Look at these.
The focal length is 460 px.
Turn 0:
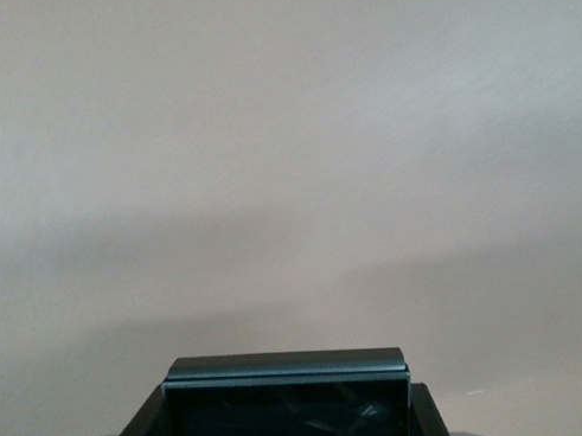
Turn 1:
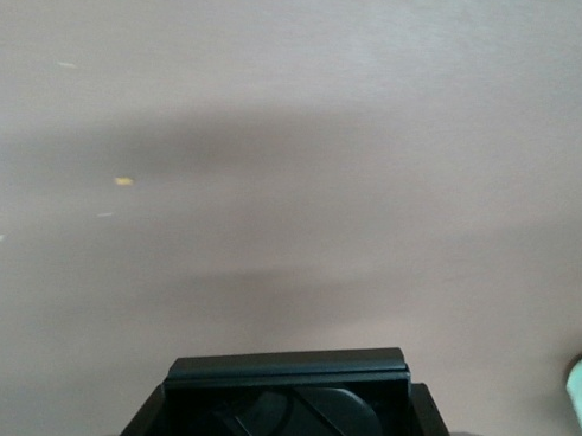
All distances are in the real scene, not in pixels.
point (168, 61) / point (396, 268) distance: 0.164 meters.
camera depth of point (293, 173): 0.248 meters.
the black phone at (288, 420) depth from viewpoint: 0.133 meters.
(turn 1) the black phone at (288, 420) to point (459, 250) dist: 0.162 meters.
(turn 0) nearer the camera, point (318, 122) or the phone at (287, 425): The phone at (287, 425).
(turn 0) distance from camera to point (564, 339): 0.273 meters.
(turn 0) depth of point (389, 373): 0.130 meters.
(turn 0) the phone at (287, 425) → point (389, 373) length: 0.033 meters.
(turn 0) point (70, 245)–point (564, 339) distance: 0.303 meters.
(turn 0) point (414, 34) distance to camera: 0.253 meters.
